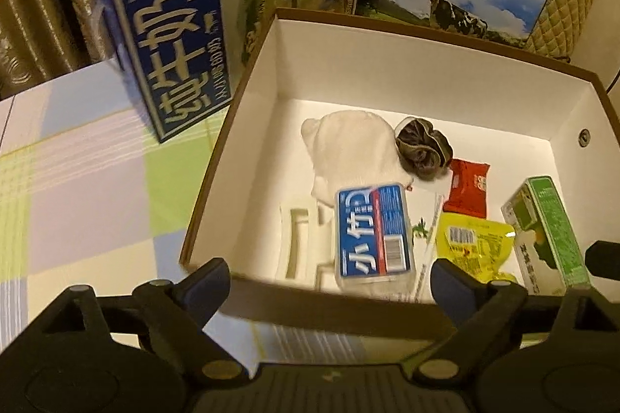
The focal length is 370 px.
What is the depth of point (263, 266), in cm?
30.0
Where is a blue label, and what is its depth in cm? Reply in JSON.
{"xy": [371, 215], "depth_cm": 27.1}
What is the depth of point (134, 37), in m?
0.250
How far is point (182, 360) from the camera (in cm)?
6.2
